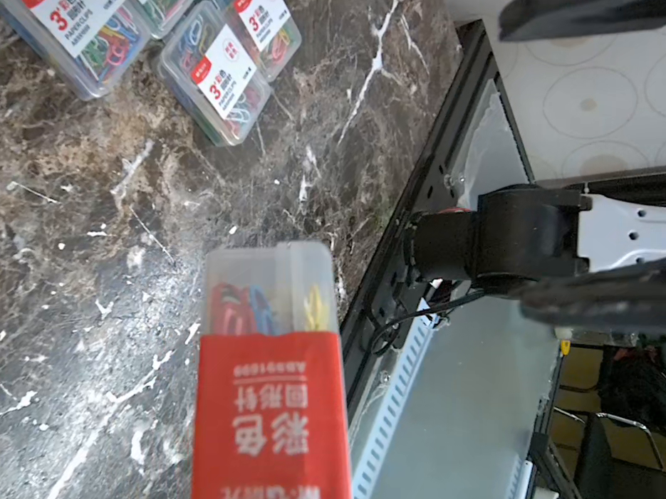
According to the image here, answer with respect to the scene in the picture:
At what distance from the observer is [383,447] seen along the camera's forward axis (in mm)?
470

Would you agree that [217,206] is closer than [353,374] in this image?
Yes

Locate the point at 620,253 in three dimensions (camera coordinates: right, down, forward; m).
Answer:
(0.207, 0.004, 0.384)

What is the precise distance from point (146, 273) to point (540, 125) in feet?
2.115

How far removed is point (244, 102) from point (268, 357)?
261 mm

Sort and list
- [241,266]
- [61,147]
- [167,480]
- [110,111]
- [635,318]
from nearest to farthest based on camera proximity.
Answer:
[241,266] < [635,318] < [61,147] < [110,111] < [167,480]

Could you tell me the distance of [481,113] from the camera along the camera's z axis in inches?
25.39

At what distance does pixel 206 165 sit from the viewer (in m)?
0.316

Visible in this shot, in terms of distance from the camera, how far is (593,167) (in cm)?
77.0

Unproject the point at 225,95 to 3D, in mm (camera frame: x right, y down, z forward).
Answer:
(-69, -90, 299)

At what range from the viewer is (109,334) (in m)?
0.259

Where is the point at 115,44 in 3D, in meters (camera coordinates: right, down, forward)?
(-0.116, -0.101, 0.245)

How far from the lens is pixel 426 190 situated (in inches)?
20.69

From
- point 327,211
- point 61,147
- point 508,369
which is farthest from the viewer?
point 508,369

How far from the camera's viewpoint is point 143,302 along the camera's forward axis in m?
0.277

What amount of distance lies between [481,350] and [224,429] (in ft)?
2.033

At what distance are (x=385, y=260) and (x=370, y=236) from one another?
0.089 feet

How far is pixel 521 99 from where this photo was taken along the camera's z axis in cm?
72.7

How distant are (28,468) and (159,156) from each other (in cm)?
18.0

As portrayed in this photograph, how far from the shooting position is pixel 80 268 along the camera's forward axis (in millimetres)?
248

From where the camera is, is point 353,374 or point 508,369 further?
point 508,369

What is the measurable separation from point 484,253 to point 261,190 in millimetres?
202

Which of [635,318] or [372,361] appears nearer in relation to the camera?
[635,318]
